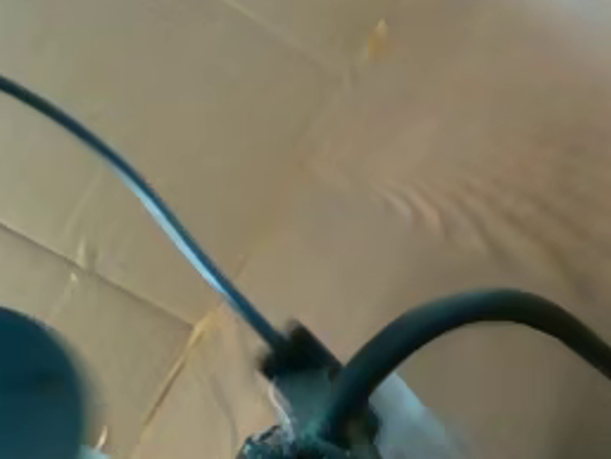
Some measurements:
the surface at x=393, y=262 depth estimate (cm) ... 55.6
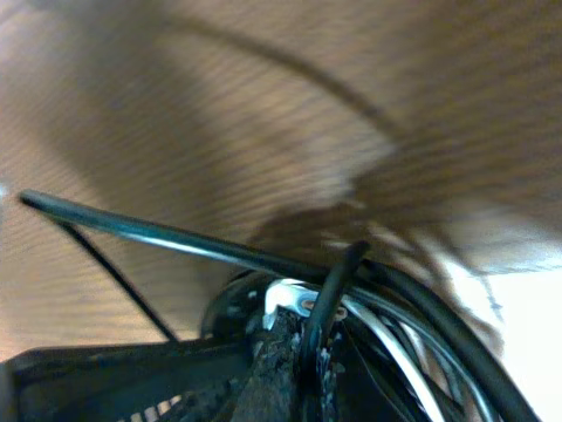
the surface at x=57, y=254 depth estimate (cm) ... 24.2
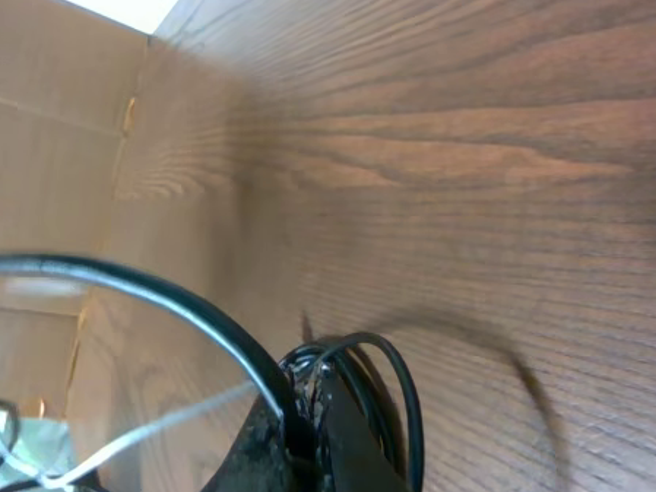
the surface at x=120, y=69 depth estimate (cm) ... 93.2
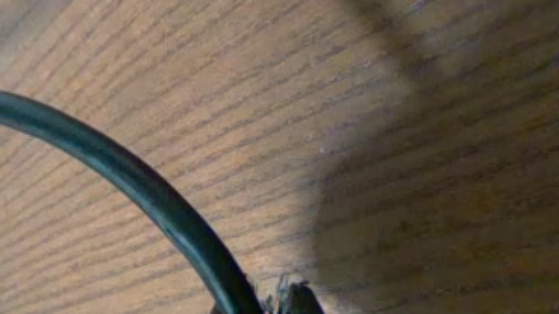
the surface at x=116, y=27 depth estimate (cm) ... 13.2
